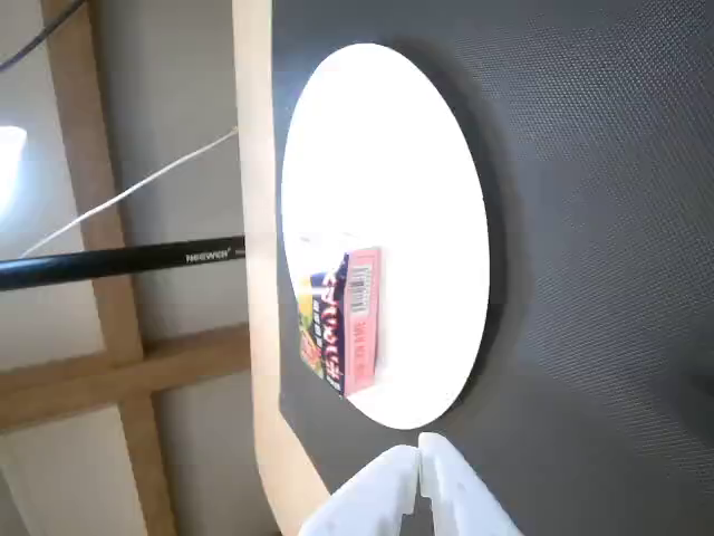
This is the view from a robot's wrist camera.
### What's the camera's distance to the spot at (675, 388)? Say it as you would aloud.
Ten centimetres.

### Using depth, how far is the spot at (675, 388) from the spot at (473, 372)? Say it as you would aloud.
Seven centimetres.

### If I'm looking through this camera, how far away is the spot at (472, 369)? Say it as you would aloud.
Fifteen centimetres.

